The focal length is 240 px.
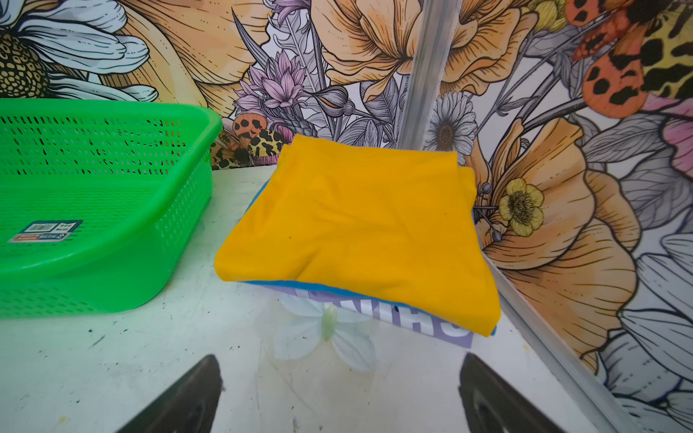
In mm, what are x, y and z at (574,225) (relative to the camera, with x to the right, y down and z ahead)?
(236, -4, 244)

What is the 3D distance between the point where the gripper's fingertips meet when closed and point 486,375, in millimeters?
51

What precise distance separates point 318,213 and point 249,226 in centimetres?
5.8

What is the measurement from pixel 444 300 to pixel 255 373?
0.494 ft

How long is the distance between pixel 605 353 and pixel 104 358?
0.438m

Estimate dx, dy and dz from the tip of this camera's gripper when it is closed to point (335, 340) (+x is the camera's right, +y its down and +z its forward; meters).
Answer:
(-0.003, 0.038, 0.112)

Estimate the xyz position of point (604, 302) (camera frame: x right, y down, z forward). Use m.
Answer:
(0.249, 0.064, 0.228)

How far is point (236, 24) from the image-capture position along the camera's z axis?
319 millimetres

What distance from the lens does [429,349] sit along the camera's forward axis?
20.5 centimetres

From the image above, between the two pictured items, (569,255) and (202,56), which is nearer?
(569,255)

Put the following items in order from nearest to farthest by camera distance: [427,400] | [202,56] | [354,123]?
[427,400], [202,56], [354,123]

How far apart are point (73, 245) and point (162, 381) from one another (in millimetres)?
106

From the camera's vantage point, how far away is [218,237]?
285 millimetres

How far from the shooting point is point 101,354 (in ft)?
0.620

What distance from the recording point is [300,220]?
7.87 inches

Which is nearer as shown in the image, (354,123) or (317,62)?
(317,62)

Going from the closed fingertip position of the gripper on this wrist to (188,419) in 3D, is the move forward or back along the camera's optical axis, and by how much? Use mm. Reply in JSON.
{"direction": "back", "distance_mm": 21}

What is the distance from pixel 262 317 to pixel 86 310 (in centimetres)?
13.7

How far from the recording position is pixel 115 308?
199mm

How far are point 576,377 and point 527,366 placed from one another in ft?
0.306

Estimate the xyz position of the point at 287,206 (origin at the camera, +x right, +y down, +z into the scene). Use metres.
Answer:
(-0.048, -0.018, 0.219)

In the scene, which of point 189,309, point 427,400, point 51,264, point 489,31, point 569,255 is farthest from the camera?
point 489,31

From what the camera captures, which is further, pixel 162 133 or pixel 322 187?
pixel 162 133

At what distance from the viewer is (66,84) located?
12.23 inches

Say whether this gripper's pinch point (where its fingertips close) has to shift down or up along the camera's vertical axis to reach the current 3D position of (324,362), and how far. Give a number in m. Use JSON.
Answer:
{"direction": "down", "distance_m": 0.049}

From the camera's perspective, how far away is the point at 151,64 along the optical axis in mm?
320

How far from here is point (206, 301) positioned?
0.741 feet
